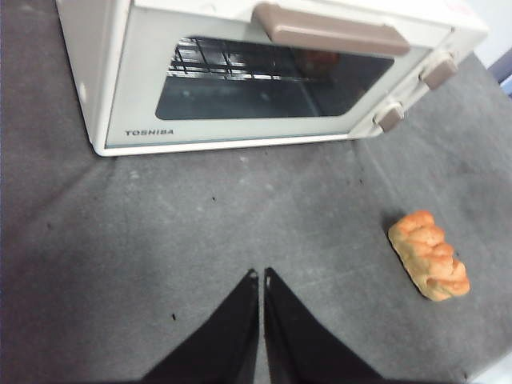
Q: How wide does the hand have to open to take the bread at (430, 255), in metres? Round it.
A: My estimate is 0.06 m.
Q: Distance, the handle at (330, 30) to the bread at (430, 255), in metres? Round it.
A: My estimate is 0.29 m.
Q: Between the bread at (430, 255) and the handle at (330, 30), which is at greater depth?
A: The bread is further away.
